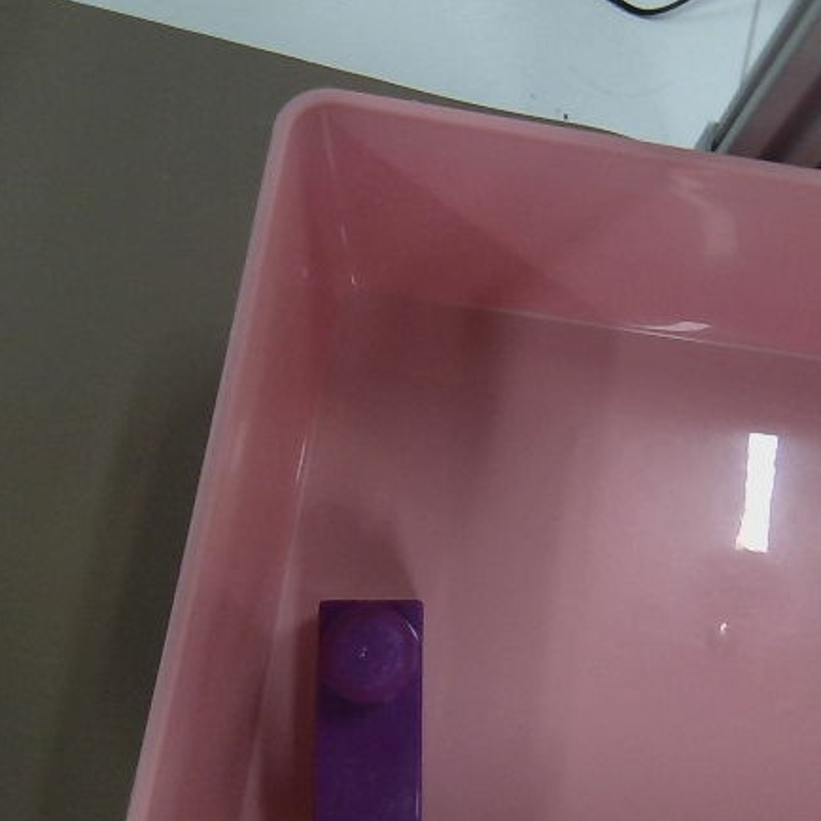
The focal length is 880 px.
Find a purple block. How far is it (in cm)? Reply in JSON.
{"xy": [371, 638], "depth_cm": 24.2}
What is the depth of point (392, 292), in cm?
32.6
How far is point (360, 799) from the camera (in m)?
0.251
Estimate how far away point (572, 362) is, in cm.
32.6
